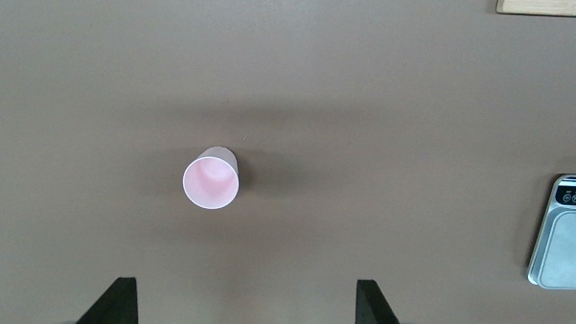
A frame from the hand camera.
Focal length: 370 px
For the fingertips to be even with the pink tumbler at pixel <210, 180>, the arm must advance 400 mm.
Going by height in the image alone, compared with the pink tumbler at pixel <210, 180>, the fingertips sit lower.
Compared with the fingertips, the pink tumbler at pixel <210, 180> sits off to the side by 84 mm left.
